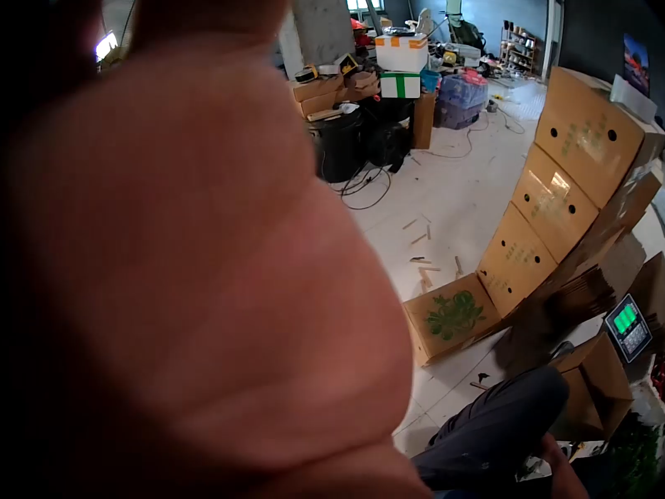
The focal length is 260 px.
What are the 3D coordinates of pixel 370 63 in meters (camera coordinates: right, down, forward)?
(0.180, -0.980, 1.071)

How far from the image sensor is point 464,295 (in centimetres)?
74.7

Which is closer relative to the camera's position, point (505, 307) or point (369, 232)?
point (505, 307)

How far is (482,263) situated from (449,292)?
0.152 metres

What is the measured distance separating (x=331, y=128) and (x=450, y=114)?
972 mm

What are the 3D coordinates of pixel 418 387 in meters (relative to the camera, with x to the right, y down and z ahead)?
(0.289, 0.477, 0.749)

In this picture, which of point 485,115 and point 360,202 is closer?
point 360,202

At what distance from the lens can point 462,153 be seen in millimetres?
1426

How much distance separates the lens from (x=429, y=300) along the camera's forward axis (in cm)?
77.3

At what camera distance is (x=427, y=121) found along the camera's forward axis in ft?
4.342

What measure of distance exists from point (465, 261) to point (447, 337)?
44.1cm

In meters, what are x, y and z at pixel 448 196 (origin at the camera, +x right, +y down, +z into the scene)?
(0.615, -0.285, 1.234)

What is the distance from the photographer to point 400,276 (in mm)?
1026

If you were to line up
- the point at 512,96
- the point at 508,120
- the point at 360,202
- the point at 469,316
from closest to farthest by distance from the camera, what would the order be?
the point at 469,316 < the point at 360,202 < the point at 508,120 < the point at 512,96

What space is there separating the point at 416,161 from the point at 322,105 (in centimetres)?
66.7

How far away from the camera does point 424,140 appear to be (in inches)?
56.83

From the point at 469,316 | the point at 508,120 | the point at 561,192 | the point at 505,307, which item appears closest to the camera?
the point at 561,192

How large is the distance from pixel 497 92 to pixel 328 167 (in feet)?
7.097

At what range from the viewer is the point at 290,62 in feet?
3.901

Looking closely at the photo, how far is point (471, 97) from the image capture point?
131.9cm

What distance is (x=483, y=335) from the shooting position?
0.722m

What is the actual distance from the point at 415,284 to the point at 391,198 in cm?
50.5

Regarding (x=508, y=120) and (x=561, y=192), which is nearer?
(x=561, y=192)
